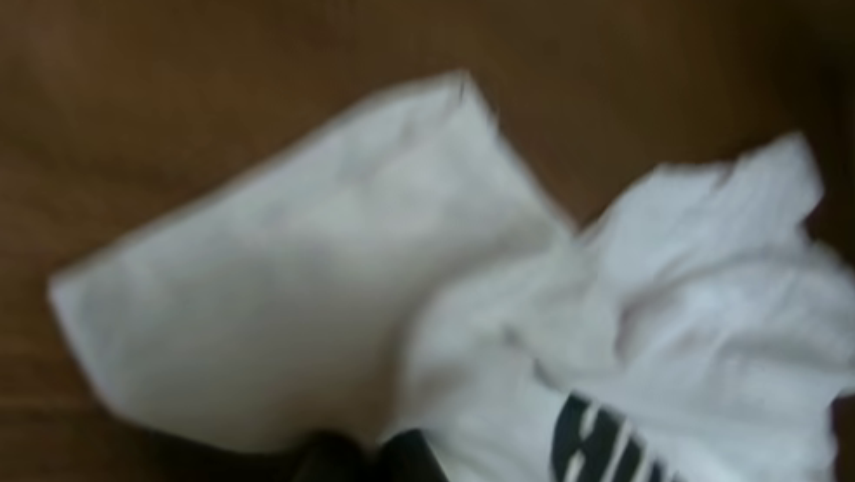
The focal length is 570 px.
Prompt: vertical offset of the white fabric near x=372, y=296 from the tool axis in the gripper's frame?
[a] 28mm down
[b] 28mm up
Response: a

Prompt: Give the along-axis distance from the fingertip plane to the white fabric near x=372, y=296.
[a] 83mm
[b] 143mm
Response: a

